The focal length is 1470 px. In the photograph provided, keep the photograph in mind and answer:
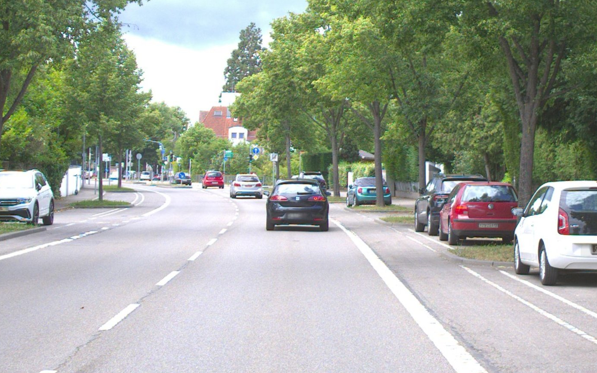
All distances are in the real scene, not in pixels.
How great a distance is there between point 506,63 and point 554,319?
46.8 feet

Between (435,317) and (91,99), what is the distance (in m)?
51.9

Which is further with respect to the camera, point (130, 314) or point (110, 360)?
point (130, 314)

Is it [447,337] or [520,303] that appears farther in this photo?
[520,303]

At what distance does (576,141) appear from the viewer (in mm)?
33924

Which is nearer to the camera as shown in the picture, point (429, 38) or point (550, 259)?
point (550, 259)

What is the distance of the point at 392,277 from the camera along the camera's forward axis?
73.1 ft

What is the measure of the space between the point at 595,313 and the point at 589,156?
70.5 ft

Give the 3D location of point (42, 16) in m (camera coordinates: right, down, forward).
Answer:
(-6.10, -4.01, 35.19)

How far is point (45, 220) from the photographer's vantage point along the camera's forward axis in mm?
41529

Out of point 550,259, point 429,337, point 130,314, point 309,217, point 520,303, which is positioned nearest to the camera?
point 429,337

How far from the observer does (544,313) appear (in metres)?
16.7

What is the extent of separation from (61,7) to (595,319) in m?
22.5

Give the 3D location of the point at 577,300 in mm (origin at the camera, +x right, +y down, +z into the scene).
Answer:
(3514, 1420, 18525)

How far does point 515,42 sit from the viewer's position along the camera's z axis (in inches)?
1094

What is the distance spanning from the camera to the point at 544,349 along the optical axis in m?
13.2

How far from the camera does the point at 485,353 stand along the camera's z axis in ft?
42.8

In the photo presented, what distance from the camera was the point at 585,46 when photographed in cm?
2745

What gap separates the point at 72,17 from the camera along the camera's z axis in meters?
35.7

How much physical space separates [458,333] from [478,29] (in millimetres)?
15548

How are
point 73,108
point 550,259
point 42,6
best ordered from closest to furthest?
1. point 550,259
2. point 42,6
3. point 73,108

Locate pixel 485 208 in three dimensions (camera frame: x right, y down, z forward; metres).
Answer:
(4.09, 0.48, 32.21)

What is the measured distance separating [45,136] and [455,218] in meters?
25.7
